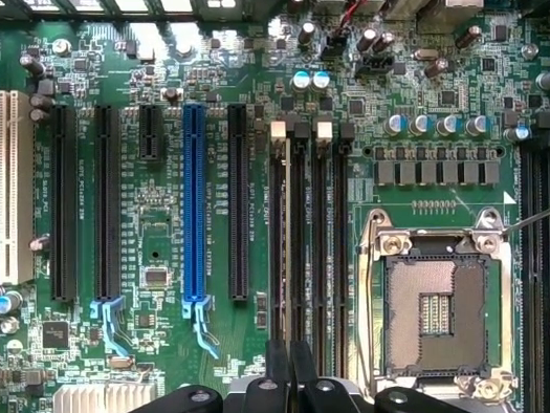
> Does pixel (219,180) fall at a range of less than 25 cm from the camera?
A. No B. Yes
B
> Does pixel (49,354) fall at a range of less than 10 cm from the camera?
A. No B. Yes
A
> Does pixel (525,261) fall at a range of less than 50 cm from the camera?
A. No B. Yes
B
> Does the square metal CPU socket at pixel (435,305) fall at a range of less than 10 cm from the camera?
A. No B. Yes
A
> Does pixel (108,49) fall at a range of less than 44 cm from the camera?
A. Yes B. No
A
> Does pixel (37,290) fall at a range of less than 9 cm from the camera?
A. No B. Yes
A
